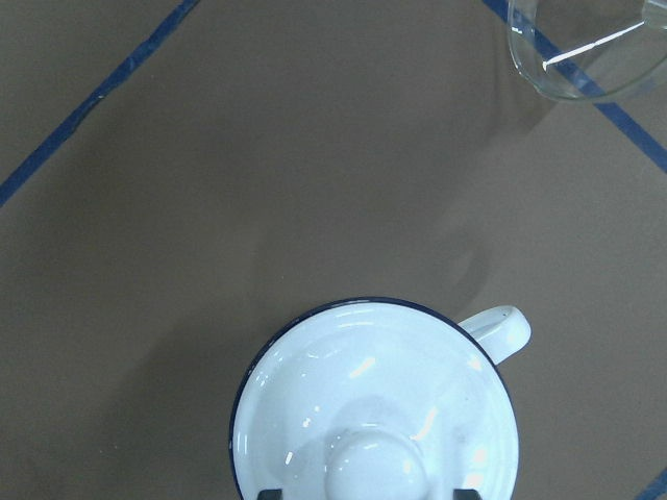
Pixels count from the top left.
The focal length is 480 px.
(1) How far off is the round white lid at column 375, row 401 from whoever took this picture (meters)? No need to be exact.
Solution: 0.17 meters
(2) Is the spot at column 598, row 361 or the spot at column 512, row 317 the nearer one?
Solution: the spot at column 512, row 317
(3) What's the depth of the spot at column 180, row 230 in this frame (meters)? No need to be exact.
Solution: 0.29 meters
(4) Judging from the image, how far is the spot at column 180, row 230 from the round white lid at column 375, row 401 (meters)? No need to be exact.
Solution: 0.18 meters
(5) Let me know the depth of the spot at column 268, row 235. Use meters. No need to be exact.
Solution: 0.29 meters
